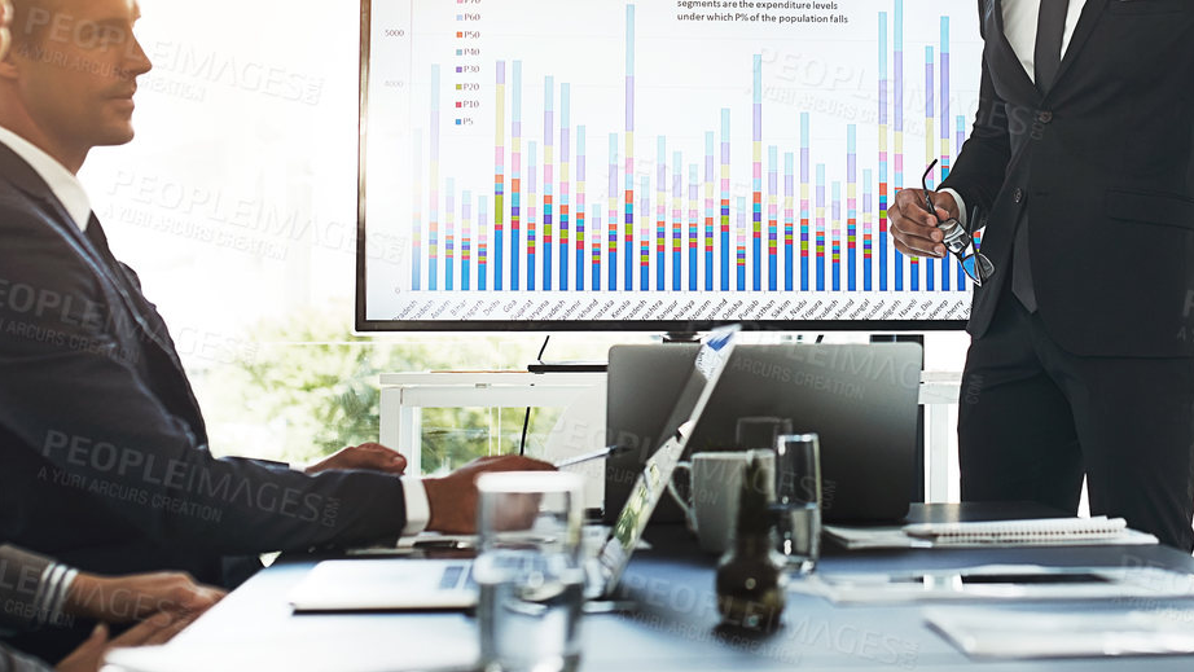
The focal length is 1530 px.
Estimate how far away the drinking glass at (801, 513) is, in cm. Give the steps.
Edge pixels: (798, 433), (797, 575)
True span ~ 13.6 cm
Span in the image = sqrt((798 - 797)**2 + (575 - 433)**2) = 142 px
Depth = focal length * true span / span in the image = 1530 * 13.6 / 142 = 146.5 cm
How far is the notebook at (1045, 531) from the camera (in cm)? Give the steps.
Edge pixels: (908, 536), (1146, 533)
True span ~ 26.4 cm
Span in the image = sqrt((1146 - 908)**2 + (536 - 533)**2) = 238 px
Depth = focal length * true span / span in the image = 1530 * 26.4 / 238 = 169.7 cm
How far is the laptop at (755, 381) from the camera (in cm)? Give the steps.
Edge pixels: (605, 434), (920, 434)
True span ~ 38.9 cm
Span in the image = 920 - 605 = 315 px
Depth = focal length * true span / span in the image = 1530 * 38.9 / 315 = 188.9 cm
